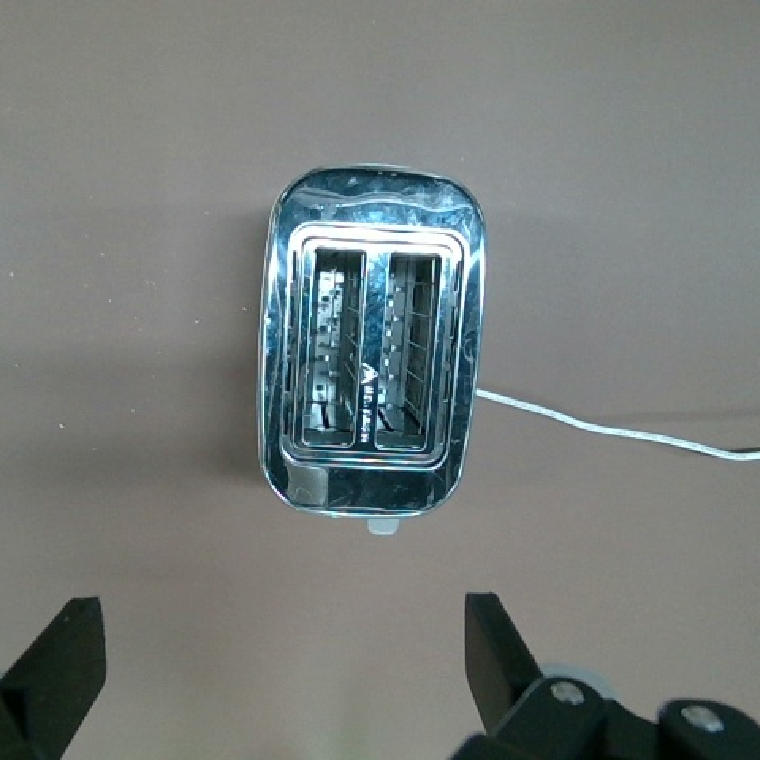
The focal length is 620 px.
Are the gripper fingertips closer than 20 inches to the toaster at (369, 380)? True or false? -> true
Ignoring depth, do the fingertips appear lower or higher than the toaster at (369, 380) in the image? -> lower
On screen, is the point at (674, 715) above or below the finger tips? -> below
